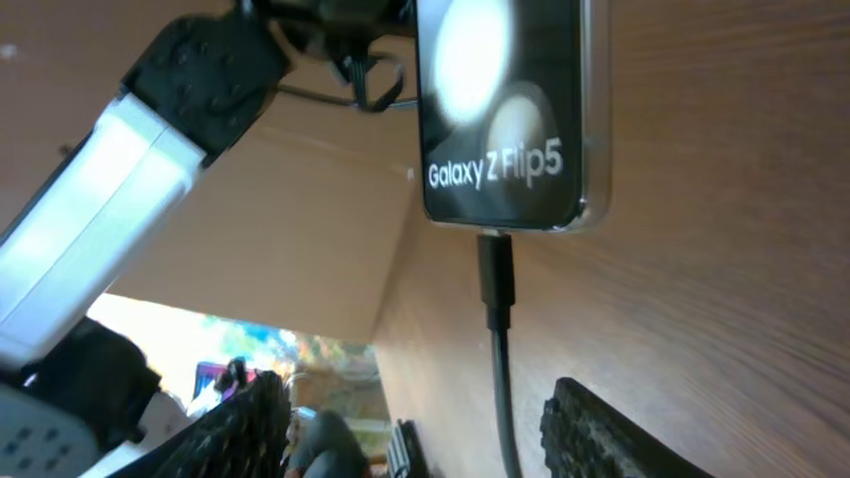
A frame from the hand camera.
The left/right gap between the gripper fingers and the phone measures 20 mm right.
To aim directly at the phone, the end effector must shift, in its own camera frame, up.
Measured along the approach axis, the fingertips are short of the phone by 30 mm.
